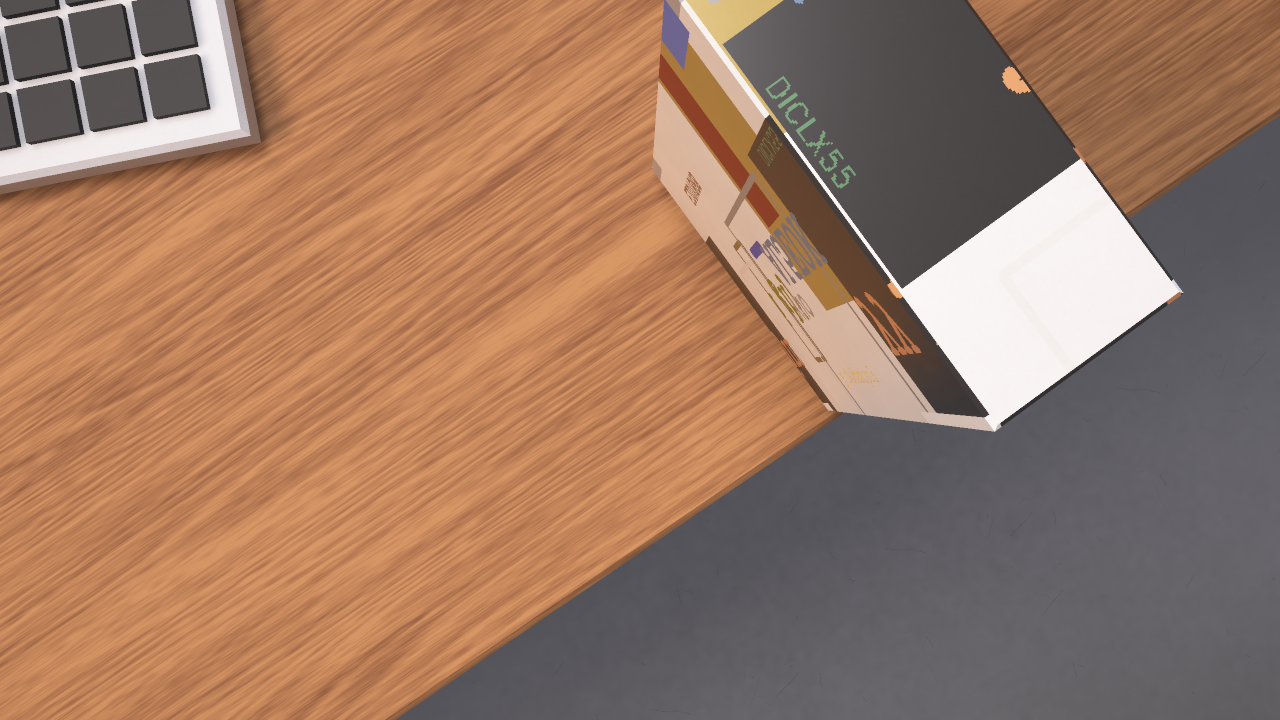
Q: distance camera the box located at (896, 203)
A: 19.6 centimetres
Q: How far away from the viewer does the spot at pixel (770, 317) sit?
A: 34.7 centimetres
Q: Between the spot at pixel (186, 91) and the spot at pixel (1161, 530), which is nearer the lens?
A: The spot at pixel (186, 91)
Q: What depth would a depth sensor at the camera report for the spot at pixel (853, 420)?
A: 118.3 centimetres
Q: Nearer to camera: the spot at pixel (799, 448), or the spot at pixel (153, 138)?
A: The spot at pixel (153, 138)
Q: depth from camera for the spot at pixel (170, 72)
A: 35.2 centimetres
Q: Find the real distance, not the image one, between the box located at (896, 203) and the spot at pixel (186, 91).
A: 24.0 centimetres
